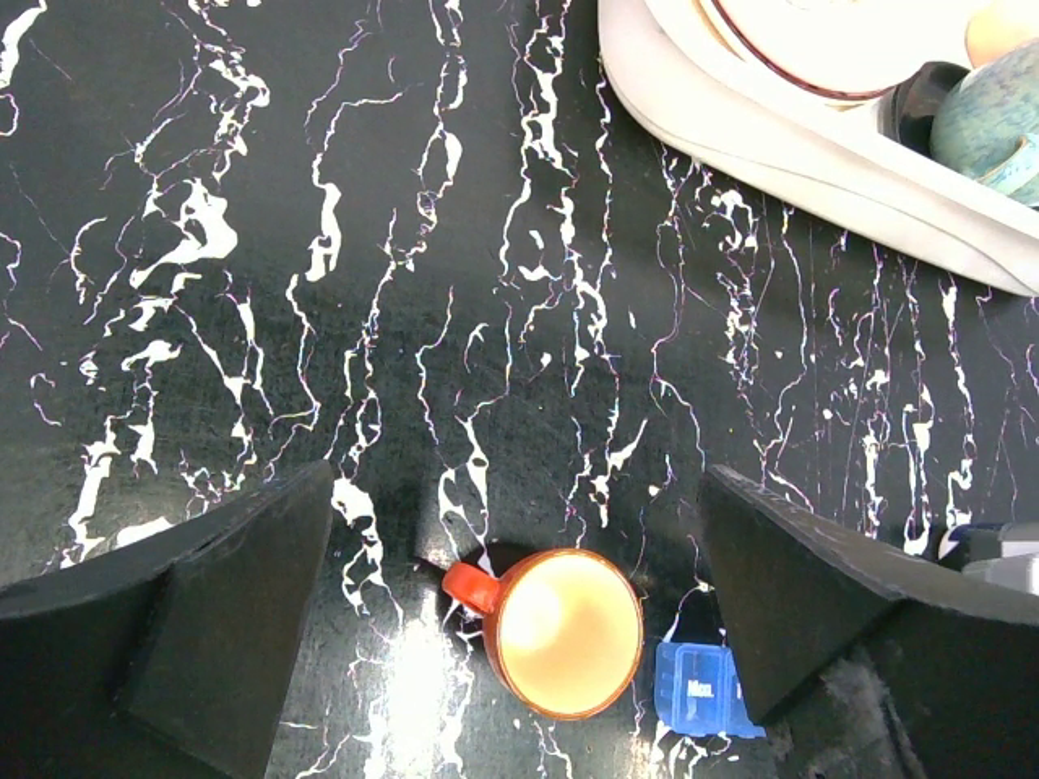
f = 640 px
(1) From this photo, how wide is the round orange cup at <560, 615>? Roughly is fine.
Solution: Something like 6 cm.
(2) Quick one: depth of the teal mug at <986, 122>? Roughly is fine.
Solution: About 41 cm from the camera.
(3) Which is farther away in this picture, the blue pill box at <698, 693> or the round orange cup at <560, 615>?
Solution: My answer is the blue pill box.
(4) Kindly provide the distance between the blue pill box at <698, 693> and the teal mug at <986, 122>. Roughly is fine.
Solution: It comes to 41 cm.
